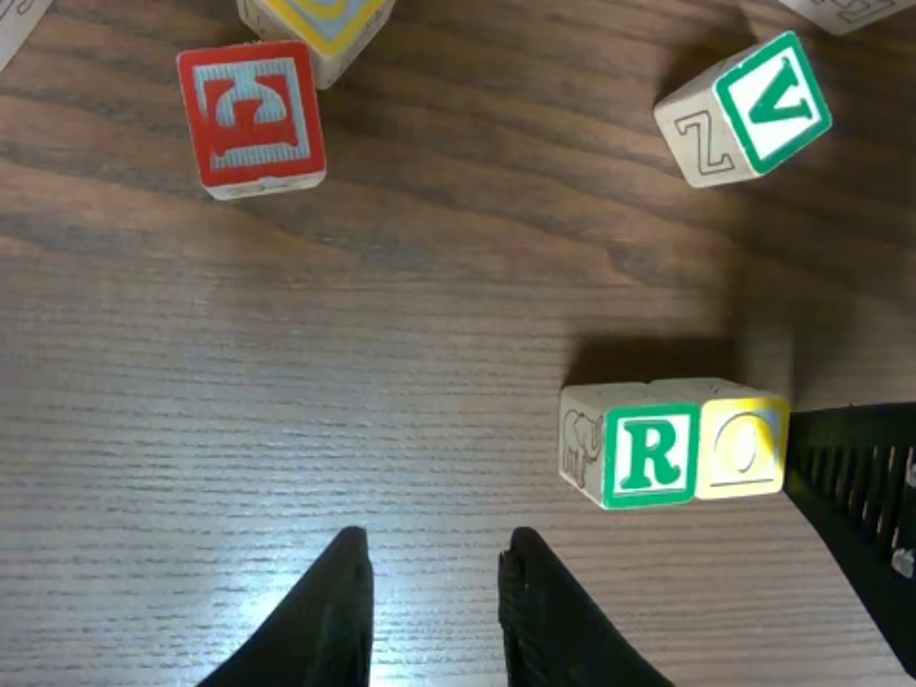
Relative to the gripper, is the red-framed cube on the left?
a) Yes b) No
a
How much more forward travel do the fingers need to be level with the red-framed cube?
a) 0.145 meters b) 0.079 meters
b
